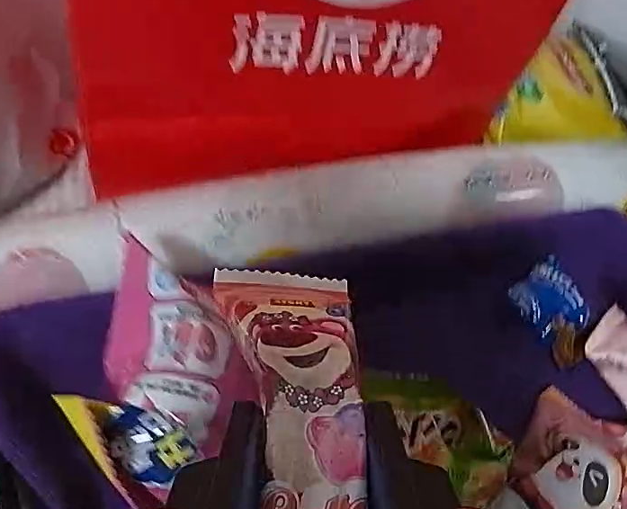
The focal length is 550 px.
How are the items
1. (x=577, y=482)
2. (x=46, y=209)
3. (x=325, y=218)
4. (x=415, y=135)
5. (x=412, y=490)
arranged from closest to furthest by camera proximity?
(x=412, y=490)
(x=577, y=482)
(x=325, y=218)
(x=46, y=209)
(x=415, y=135)

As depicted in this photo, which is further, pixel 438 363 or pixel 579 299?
pixel 579 299

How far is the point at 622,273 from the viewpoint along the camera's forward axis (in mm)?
284

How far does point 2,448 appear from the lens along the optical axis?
15.4 centimetres

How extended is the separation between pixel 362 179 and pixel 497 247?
77 millimetres

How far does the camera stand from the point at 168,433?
0.477 ft

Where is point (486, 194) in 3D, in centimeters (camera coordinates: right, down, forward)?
(8.5, -3.0, 26.3)

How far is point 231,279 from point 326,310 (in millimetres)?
28

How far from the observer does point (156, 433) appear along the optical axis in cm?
14.6

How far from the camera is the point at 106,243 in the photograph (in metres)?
0.202

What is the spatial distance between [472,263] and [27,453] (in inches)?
8.25

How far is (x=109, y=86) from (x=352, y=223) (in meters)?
0.120

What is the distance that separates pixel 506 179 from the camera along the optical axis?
0.891 feet

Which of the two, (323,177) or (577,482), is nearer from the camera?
(577,482)

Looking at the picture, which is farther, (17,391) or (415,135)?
(415,135)

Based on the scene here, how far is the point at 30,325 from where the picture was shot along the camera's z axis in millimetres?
182

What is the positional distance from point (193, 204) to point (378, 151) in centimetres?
11.4

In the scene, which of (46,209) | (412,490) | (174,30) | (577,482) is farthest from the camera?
(46,209)

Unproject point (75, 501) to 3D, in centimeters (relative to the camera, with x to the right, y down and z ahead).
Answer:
(-8.2, 8.4, 16.3)

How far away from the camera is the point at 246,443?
0.099 meters

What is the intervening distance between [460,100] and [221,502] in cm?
24.7

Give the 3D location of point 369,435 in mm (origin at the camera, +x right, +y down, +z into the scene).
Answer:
(11, 36, 105)

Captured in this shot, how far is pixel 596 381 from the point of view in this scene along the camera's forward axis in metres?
0.251
